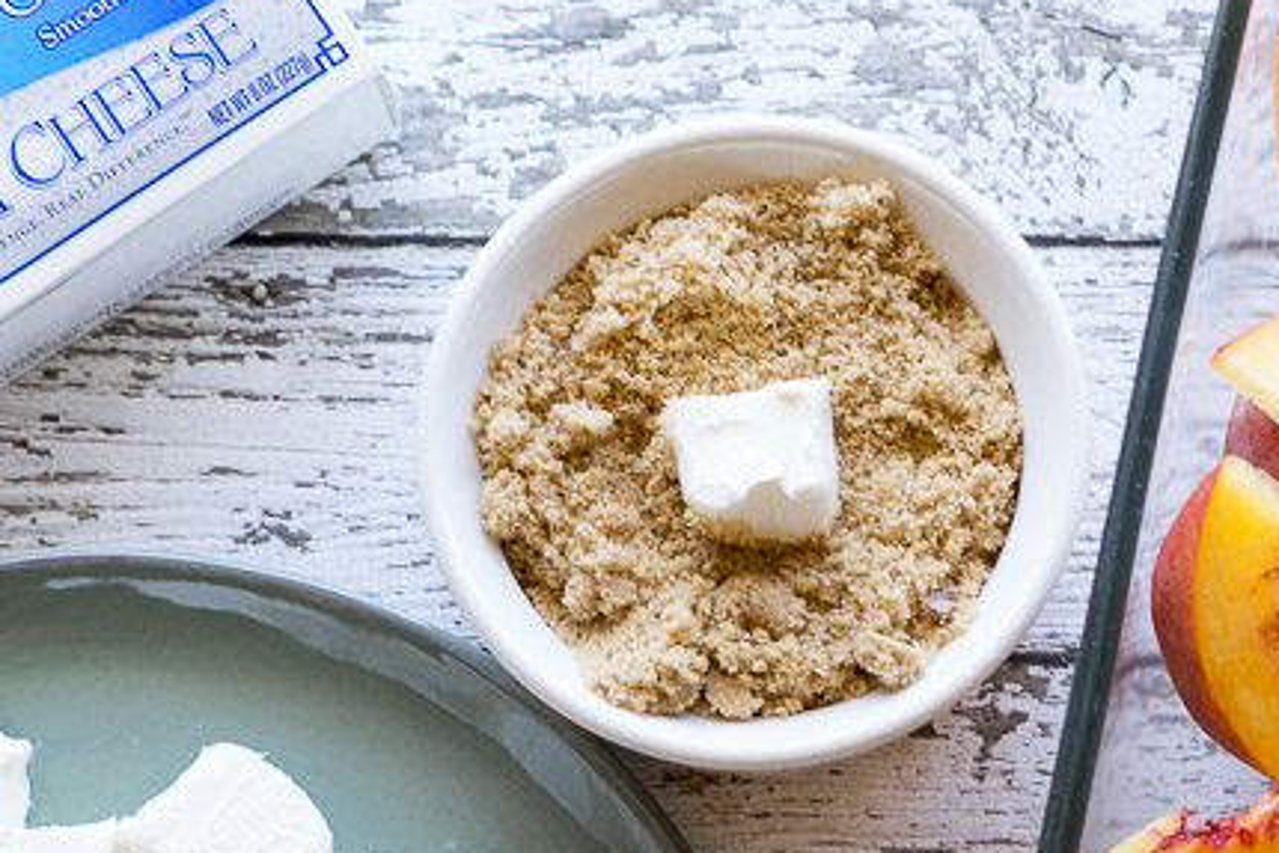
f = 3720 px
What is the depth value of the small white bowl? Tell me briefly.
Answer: 58.3 cm, roughly.
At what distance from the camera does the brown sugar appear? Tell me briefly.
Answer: Looks like 57.8 cm.
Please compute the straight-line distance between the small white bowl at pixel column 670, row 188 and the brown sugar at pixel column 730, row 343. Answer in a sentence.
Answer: It comes to 2.7 cm.
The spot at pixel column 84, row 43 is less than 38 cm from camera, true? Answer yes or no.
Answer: no
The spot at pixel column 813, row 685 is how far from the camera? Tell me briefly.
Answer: About 57.0 cm from the camera.
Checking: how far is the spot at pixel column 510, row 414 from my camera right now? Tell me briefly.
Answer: 57.5 cm from the camera.
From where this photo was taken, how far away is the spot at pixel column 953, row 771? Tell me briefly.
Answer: About 60.8 cm from the camera.
